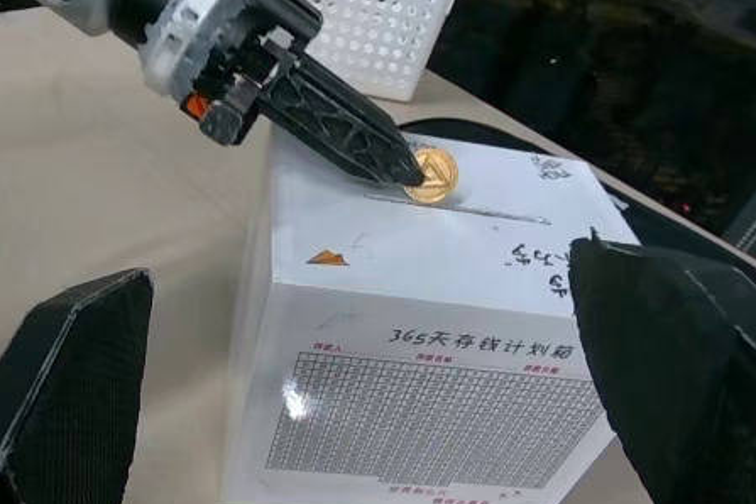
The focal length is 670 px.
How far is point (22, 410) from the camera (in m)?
0.064
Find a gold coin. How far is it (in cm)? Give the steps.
Pixel: (432, 175)
Edge pixels: (427, 203), (440, 149)
Apparent span = √((440 - 427)² + (203 - 149)²) = 56 px
Real span ≈ 2.4 cm
Depth = focal length · real span / apparent span = 670 · 2.4 / 56 = 28.7 cm
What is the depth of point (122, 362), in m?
0.089
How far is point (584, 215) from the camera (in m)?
0.301
